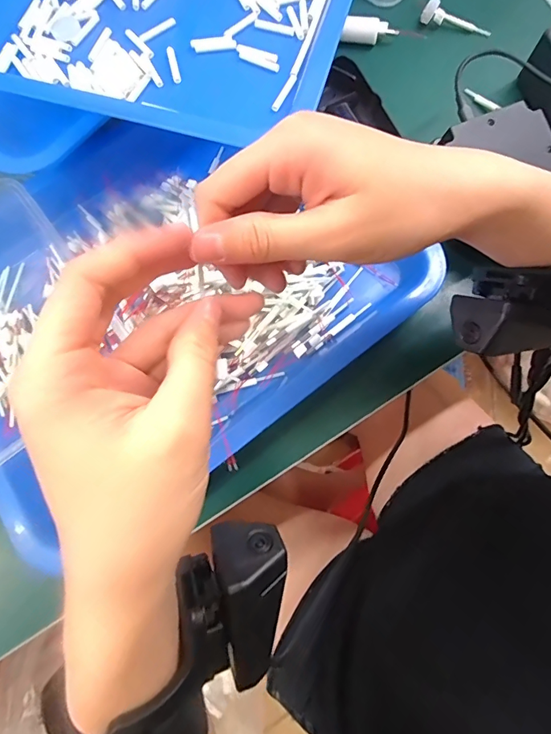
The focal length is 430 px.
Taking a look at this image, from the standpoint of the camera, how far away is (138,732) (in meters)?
0.154

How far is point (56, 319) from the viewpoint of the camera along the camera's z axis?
137 mm

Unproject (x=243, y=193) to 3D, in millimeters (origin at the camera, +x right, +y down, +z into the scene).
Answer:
(-13, -69, 161)

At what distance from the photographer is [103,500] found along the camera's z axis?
0.445 ft

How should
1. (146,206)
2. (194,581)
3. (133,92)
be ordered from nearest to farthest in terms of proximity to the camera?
(194,581), (133,92), (146,206)

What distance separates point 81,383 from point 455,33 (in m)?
0.459

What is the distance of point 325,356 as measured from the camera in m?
0.310

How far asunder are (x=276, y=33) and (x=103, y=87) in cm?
13.2

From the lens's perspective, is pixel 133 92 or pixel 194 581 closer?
pixel 194 581

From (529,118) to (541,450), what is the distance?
871mm

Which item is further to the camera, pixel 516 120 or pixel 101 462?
pixel 516 120

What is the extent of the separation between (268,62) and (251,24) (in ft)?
0.129

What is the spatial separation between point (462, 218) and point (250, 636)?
19.5 centimetres

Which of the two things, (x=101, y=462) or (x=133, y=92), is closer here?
(x=101, y=462)

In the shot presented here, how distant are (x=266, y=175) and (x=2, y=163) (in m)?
0.226

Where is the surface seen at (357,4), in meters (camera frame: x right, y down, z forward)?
(0.083, -0.368, 0.389)

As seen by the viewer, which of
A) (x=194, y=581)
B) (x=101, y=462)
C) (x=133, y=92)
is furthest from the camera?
(x=133, y=92)

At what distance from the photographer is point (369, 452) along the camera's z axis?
1.989 feet

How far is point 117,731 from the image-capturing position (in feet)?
0.494

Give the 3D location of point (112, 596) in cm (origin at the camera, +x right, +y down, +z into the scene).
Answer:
(-4.9, 6.7, 14.0)

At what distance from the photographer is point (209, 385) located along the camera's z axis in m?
0.157

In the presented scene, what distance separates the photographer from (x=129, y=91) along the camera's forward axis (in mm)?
274

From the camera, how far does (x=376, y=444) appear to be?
0.598 meters
